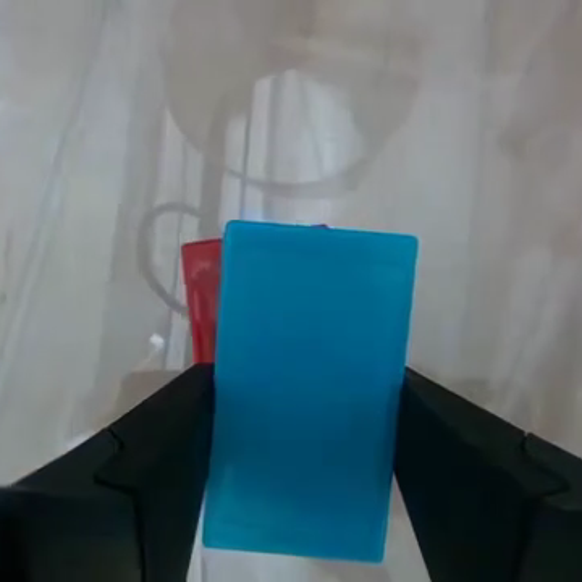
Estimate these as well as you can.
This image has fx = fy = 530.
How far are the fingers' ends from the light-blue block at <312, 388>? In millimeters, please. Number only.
14
